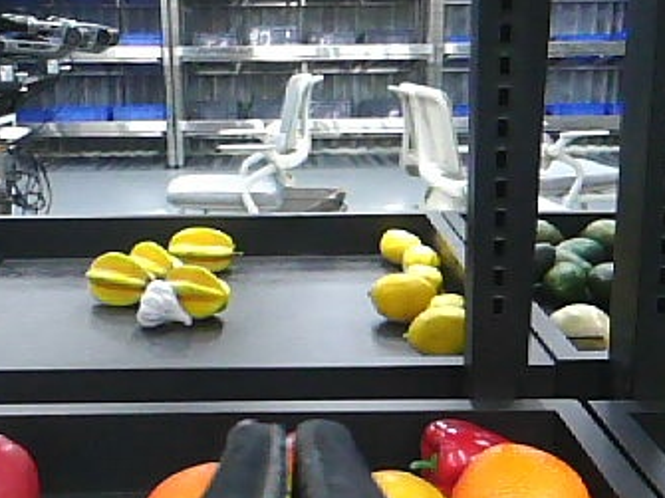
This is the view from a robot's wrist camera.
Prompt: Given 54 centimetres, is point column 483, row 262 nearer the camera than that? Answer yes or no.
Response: no

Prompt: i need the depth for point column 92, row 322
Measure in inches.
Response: about 50.0 inches

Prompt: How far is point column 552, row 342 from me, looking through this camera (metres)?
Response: about 0.968 metres

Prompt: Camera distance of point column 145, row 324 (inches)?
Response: about 48.5 inches

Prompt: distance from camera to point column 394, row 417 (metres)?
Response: about 0.816 metres

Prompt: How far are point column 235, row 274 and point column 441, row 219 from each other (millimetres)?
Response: about 336 millimetres

